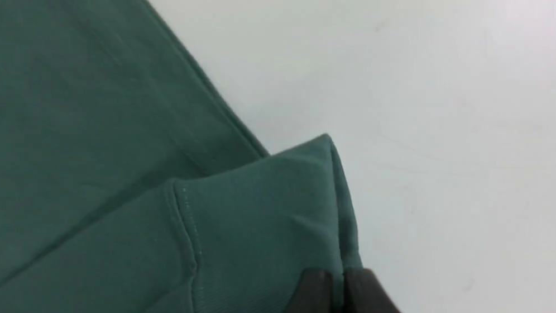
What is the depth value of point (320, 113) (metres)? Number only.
0.183

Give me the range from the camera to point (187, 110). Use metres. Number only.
0.185

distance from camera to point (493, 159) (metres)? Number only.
0.177

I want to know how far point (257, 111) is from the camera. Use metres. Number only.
0.186

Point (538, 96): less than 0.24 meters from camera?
yes

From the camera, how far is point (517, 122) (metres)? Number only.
0.174

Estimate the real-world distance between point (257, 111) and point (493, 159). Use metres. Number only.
0.087

